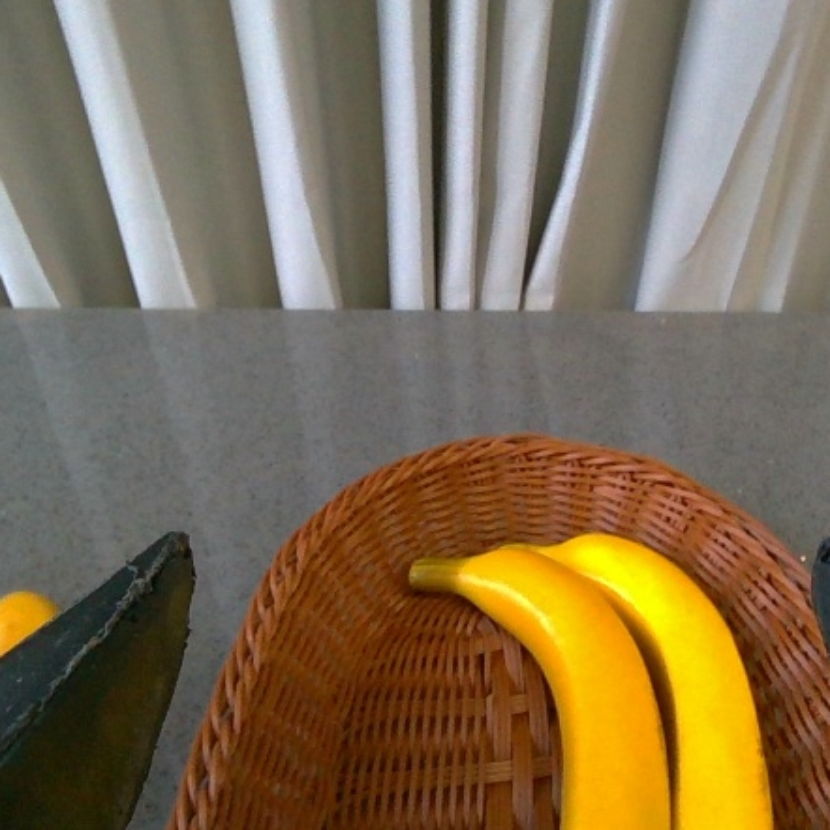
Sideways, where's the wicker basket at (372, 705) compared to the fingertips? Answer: 38 mm to the left, roughly.
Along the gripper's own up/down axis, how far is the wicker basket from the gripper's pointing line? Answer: Looks like 212 mm down.
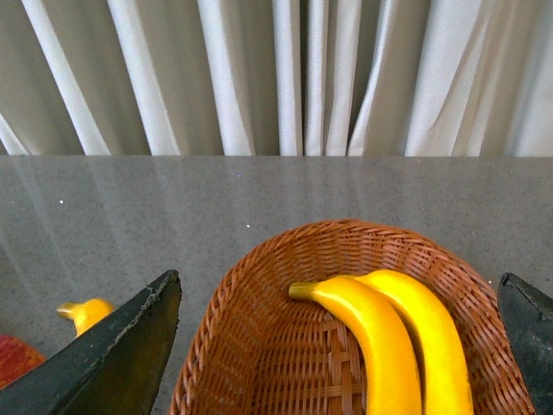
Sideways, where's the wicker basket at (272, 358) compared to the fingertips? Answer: 38 mm to the left, roughly.
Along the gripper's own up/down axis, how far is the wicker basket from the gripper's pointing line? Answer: Looks like 212 mm down.
